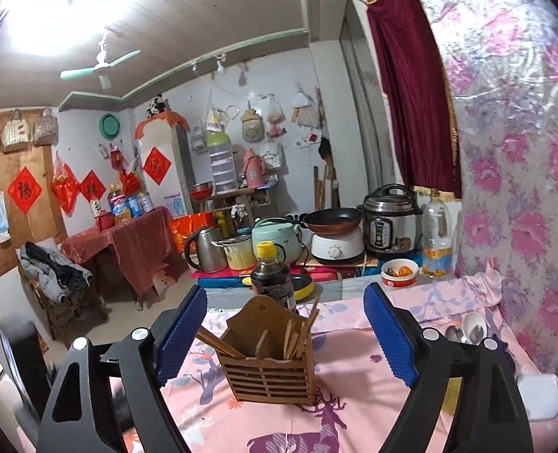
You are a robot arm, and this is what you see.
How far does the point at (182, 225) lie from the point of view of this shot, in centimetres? 207.5 centimetres.
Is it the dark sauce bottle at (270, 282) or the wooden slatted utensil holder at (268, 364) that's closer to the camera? The wooden slatted utensil holder.
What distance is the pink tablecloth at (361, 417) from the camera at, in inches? 9.8 inches.
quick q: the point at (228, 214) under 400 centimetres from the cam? Yes.
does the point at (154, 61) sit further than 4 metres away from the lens No.
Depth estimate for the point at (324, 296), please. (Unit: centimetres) 70.7 centimetres.
